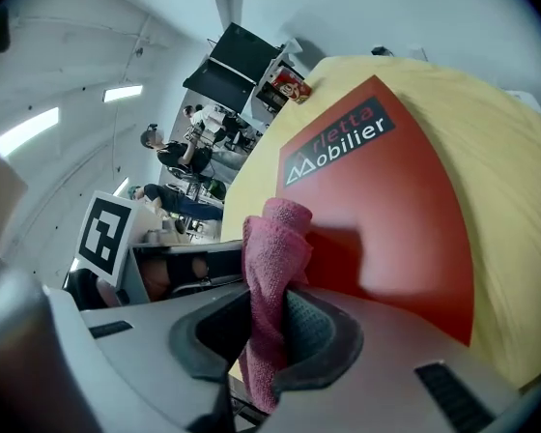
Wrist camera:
At which pixel can you see the pink cloth, and how far away, in inches?
(x=271, y=255), 3.8 inches

What depth does the camera see the spot at (x=251, y=118) at in inches?
It's about 50.9 inches away.

Judging from the image, how far is the spot at (x=348, y=177) from the spot at (x=167, y=208) in inches?
roughly 98.2 inches

